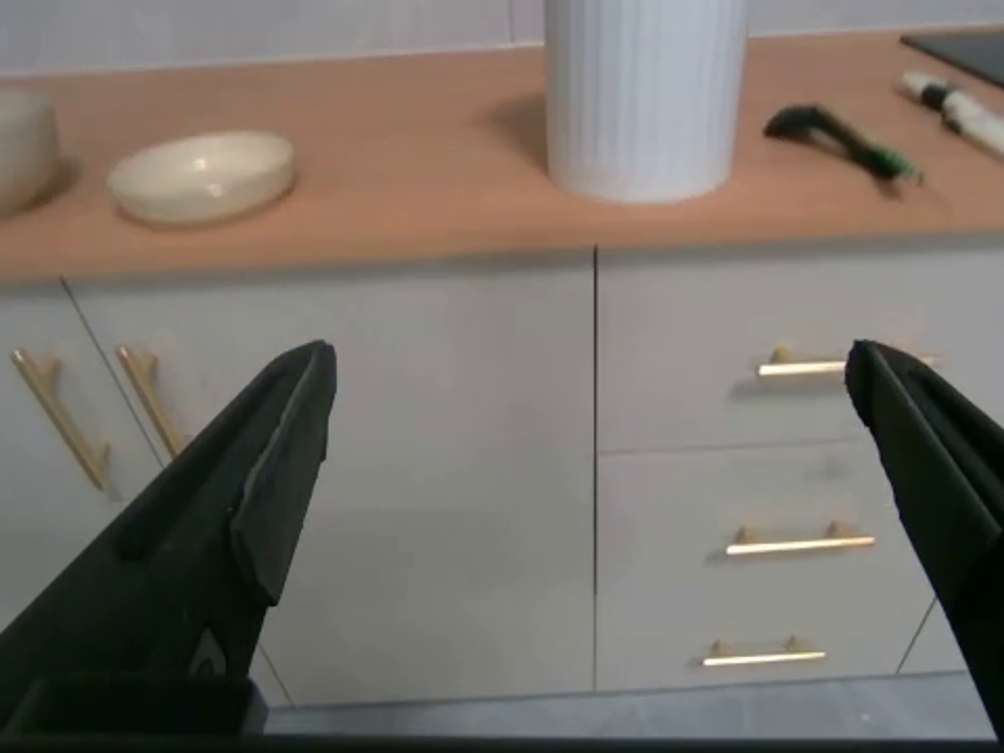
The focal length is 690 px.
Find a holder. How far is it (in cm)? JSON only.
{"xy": [645, 95], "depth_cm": 42.3}
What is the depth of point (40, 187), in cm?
50.9
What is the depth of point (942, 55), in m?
0.761
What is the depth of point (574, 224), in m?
0.446
